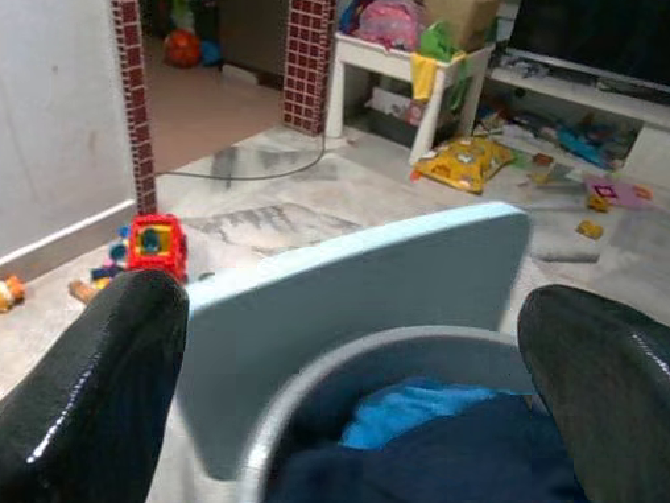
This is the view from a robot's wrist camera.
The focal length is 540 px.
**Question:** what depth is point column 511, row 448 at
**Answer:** Approximately 0.343 meters

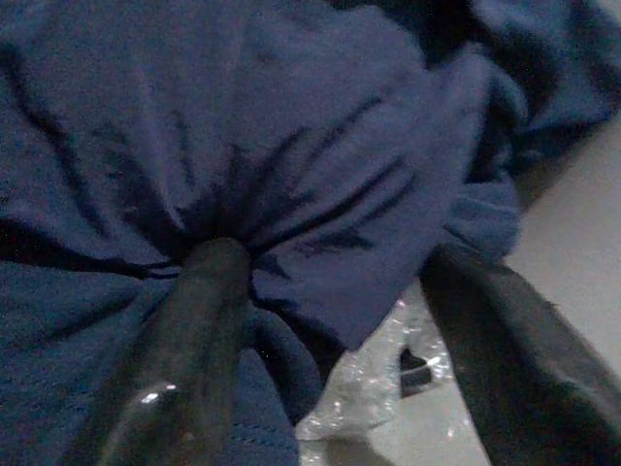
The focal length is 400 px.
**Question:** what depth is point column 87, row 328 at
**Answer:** Approximately 0.094 meters

